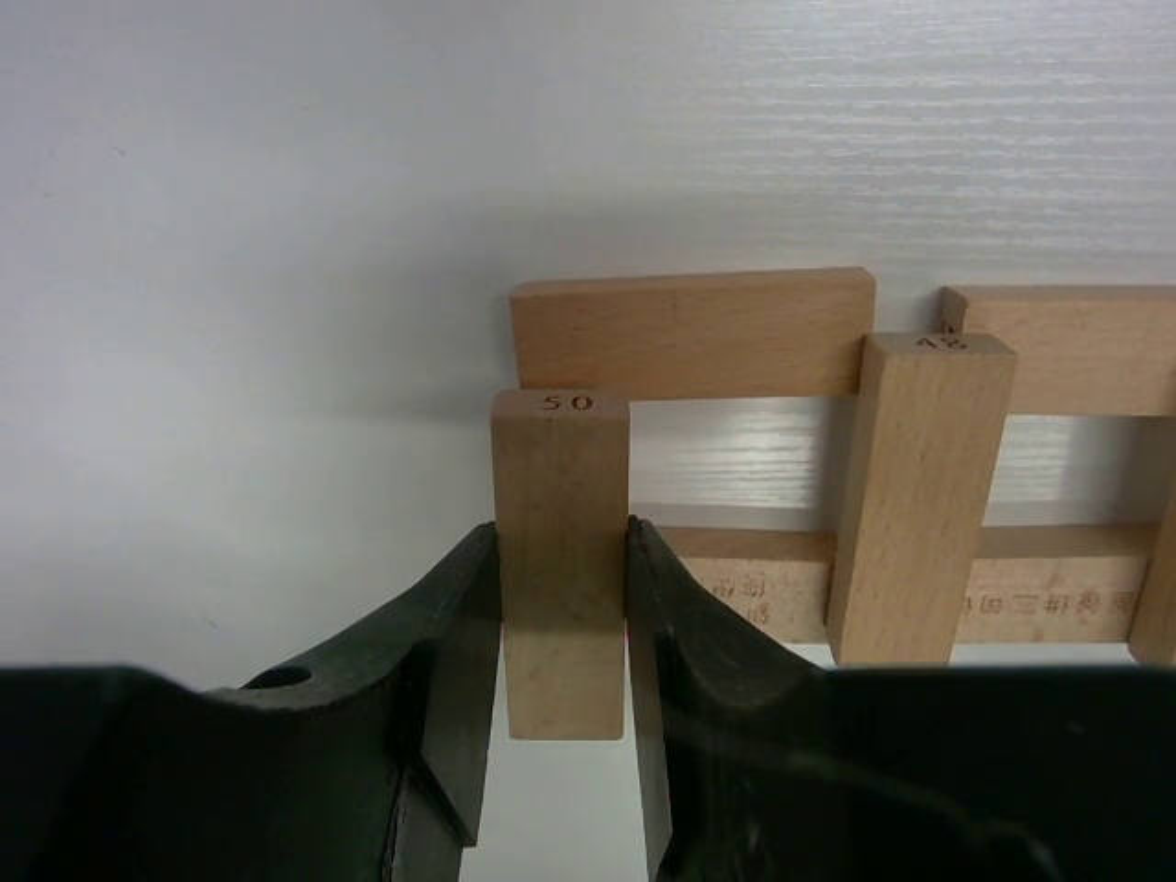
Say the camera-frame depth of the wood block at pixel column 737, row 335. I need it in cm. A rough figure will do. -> About 15 cm.
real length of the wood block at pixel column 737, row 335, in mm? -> 74 mm or so.
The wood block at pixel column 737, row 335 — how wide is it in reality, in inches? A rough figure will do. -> About 1 in across.
